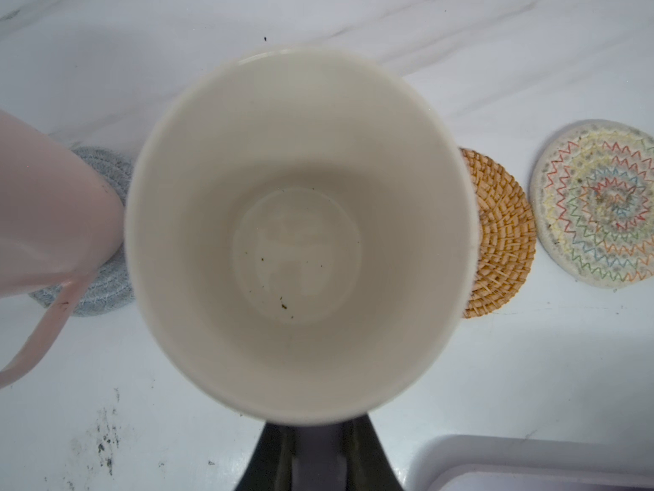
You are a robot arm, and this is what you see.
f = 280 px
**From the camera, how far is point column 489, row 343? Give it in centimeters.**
19.1 cm.

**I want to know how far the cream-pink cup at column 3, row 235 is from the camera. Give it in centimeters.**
9.7 cm.

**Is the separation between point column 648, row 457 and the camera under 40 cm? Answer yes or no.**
Yes.

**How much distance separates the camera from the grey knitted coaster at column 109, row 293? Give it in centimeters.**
18.0 cm.

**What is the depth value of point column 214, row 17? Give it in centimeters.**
20.3 cm.

